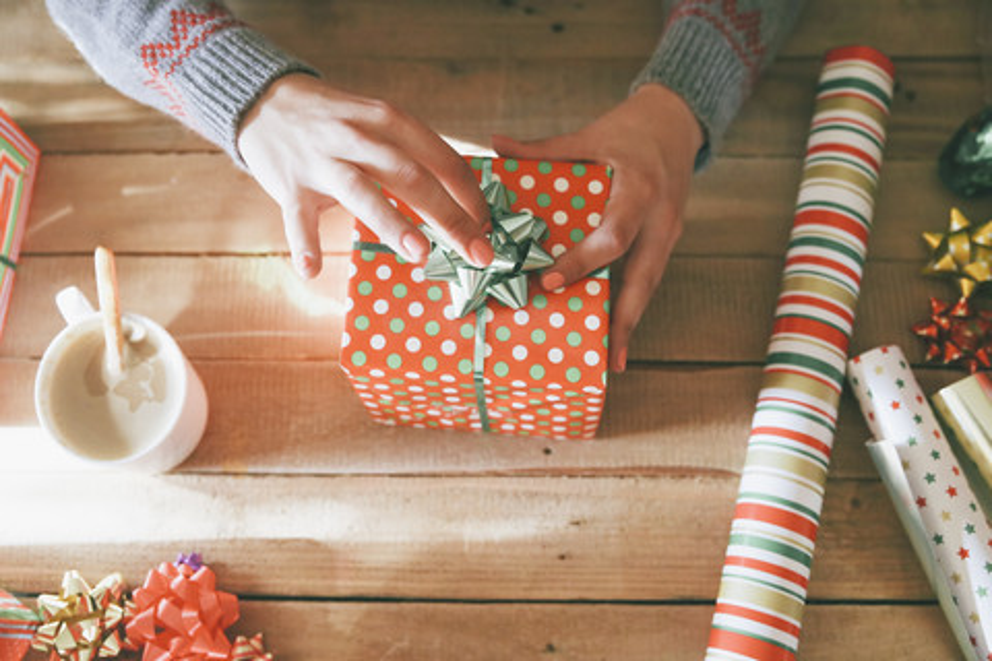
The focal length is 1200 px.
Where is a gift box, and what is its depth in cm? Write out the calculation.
Pixel: (494, 335)
Endpoints: (373, 418), (608, 195)
Size in the image = √((608 - 373)² + (418 - 195)²) = 324 px
Real size ≈ 18.4 cm
Depth = focal length × real size / size in the image = 1200 × 18.4 / 324 = 68.1 cm
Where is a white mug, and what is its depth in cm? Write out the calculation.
Pixel: (120, 401)
Endpoints: (54, 339), (191, 453)
Size in the image = √((191 - 54)² + (453 - 339)²) = 178 px
Real size ≈ 11.1 cm
Depth = focal length × real size / size in the image = 1200 × 11.1 / 178 = 74.8 cm
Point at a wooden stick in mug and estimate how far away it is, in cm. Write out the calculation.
Pixel: (110, 308)
Endpoints: (102, 246), (116, 374)
Size in the image = √((116 - 102)² + (374 - 246)²) = 129 px
Real size ≈ 7.8 cm
Depth = focal length × real size / size in the image = 1200 × 7.8 / 129 = 72.6 cm
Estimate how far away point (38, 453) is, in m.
0.79
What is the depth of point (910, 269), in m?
0.82
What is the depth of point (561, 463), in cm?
78.2
